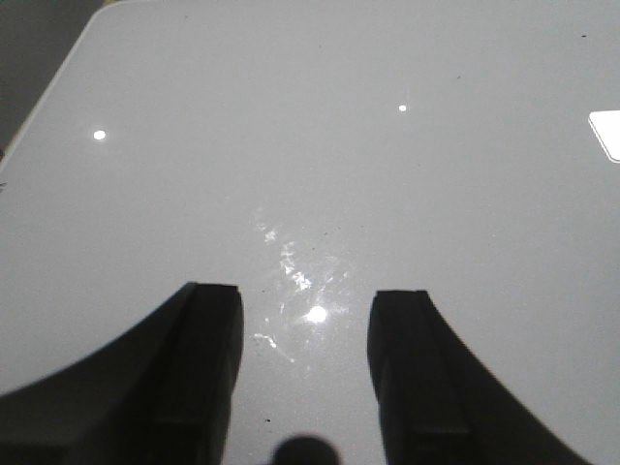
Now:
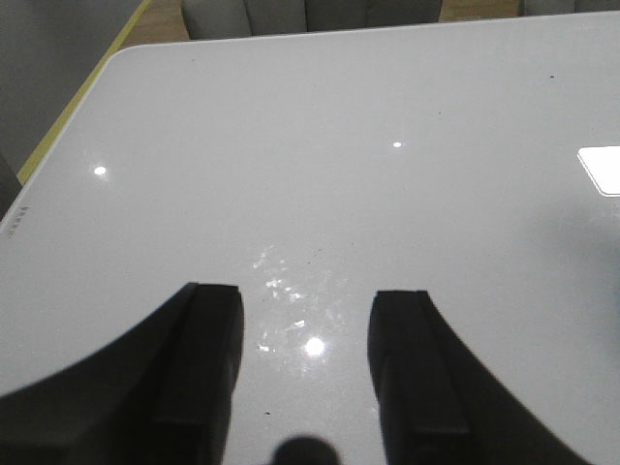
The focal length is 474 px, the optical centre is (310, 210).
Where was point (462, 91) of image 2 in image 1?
[481, 54]
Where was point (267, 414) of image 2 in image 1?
[268, 417]
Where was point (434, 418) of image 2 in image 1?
on the gripper
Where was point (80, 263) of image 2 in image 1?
[67, 244]
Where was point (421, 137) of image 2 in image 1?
[436, 106]
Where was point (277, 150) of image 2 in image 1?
[279, 120]
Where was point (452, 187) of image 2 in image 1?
[469, 164]
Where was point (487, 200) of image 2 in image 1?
[508, 179]
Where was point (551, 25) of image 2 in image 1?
out of view
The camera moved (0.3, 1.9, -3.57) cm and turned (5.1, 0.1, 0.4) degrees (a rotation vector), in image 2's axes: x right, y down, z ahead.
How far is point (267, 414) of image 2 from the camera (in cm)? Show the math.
In image 1: (268, 417)
Lens distortion: small
Corrected for the turn = (268, 417) rotated by (-5.1, -0.1, -0.4) degrees = (267, 470)
Parallax in y = 470 - 414 = 56 px
Pixels from centre = 470 - 210 = 260 px
Depth = (focal length * move down - pixels from centre * move ahead) / parallax = (474 * 1.9 - 260 * (-3.57)) / 56 = (900.6 - (-928.2)) / 56 = 1828.8 / 56 = 32.7 cm
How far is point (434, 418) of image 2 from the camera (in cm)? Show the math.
In image 1: it moves with the camera, so can't triangulate
Depth ≈ 7.4 cm
